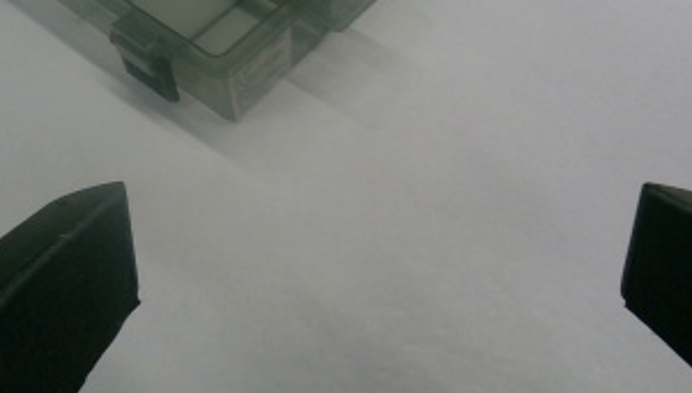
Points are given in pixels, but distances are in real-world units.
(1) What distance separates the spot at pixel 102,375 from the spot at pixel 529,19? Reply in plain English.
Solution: Just about 235 mm.
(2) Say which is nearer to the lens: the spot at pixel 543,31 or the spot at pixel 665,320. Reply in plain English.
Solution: The spot at pixel 665,320 is the nearer one.
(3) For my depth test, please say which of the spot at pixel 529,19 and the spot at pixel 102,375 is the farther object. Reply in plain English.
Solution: The spot at pixel 529,19.
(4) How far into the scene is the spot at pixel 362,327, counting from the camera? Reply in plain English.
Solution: I'd say 170 mm.
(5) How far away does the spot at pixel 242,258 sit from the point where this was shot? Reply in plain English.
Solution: Roughly 178 mm.
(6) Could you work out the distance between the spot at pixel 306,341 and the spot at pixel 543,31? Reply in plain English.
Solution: They're about 181 mm apart.
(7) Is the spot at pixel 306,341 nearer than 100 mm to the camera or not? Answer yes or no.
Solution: no
